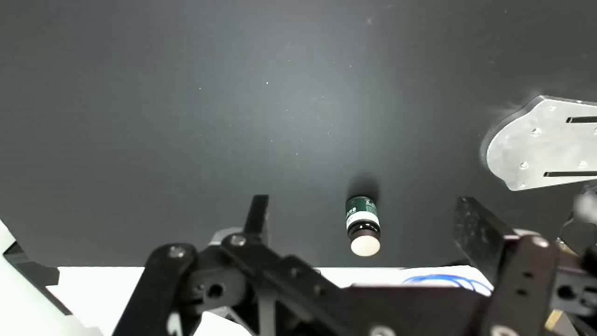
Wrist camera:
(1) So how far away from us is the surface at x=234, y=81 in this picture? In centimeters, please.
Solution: 59.8 cm.
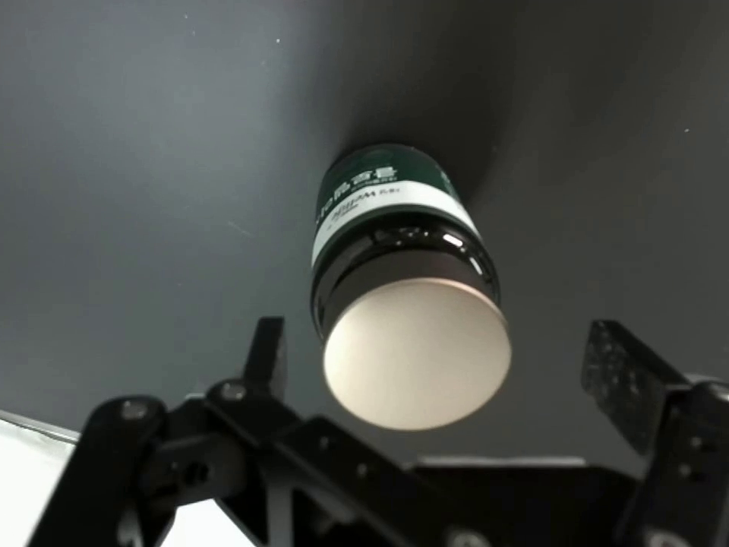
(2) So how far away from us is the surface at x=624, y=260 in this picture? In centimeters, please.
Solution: 28.6 cm.
